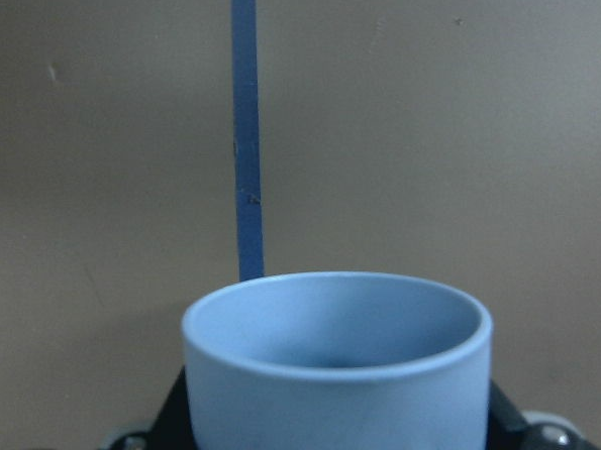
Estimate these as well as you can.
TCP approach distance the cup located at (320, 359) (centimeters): 1
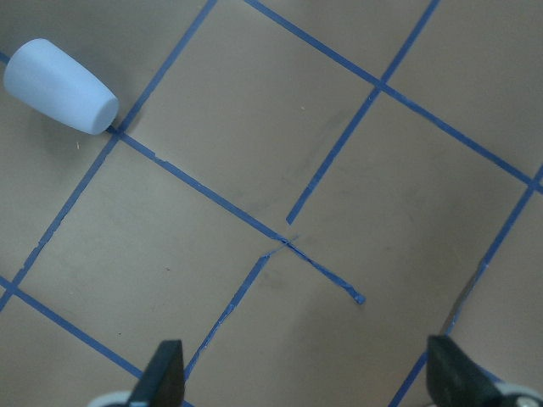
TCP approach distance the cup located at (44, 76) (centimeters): 29
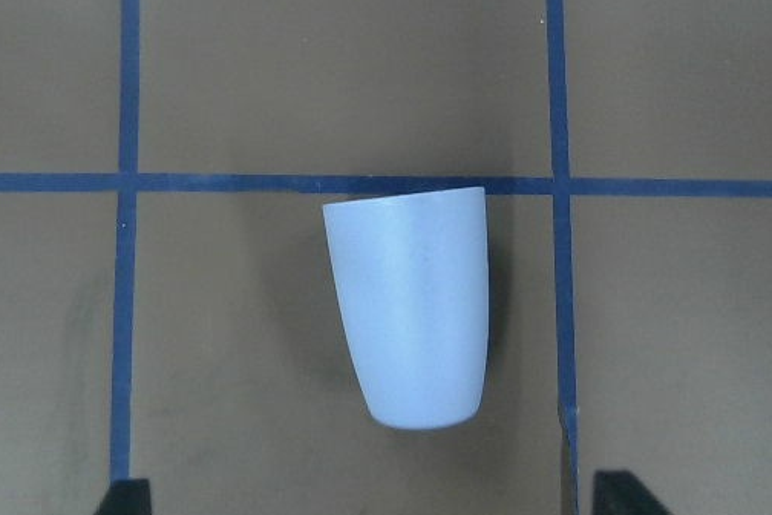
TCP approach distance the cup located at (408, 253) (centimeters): 16
